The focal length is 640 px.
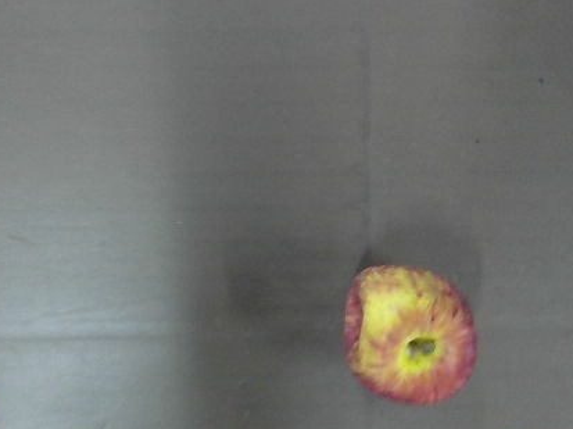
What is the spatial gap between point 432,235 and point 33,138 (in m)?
0.244

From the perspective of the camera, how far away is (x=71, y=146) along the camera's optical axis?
0.376m

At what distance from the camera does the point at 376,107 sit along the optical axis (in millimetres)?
386

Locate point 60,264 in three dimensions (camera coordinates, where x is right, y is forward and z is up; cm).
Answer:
(-13.7, 37.8, -3.0)

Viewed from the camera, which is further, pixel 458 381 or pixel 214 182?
pixel 214 182

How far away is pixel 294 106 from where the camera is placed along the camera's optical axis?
0.383 meters

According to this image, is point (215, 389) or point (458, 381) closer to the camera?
point (458, 381)

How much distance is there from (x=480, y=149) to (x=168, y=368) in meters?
0.228

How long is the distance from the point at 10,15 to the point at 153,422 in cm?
25.8

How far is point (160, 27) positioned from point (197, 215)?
113 millimetres

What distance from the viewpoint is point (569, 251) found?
1.301ft

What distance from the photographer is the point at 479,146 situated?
0.391m

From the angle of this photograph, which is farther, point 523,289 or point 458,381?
point 523,289

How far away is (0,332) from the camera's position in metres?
0.376

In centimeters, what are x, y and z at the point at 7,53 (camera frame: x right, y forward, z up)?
(-16.4, 37.0, 9.5)

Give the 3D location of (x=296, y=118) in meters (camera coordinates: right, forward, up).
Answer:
(0.005, 0.384, 0.056)

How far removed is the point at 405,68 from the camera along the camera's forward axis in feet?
1.265

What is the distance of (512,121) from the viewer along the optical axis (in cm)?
39.1

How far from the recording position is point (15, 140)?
0.373 metres

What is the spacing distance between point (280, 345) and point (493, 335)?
0.128 meters
